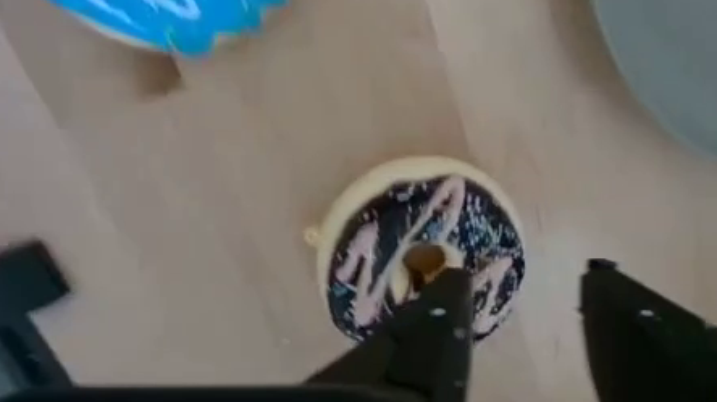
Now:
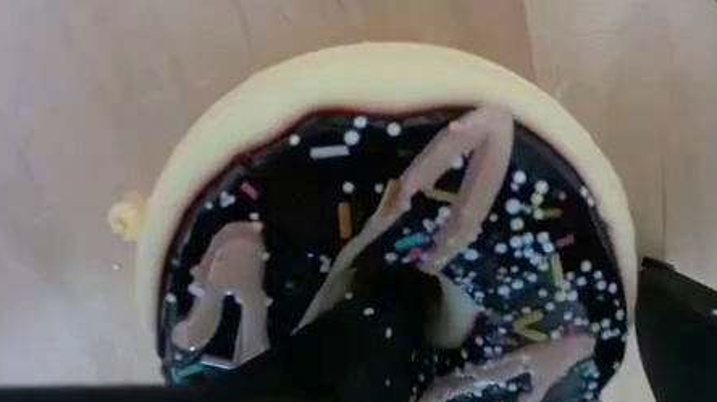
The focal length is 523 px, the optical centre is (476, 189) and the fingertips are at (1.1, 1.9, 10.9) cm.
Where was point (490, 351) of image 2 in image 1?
[473, 270]
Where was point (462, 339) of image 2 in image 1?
[462, 267]
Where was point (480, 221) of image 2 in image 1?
[458, 215]
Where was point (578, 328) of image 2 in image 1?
[504, 253]
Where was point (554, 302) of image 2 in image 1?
[492, 243]
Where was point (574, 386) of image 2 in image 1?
[508, 283]
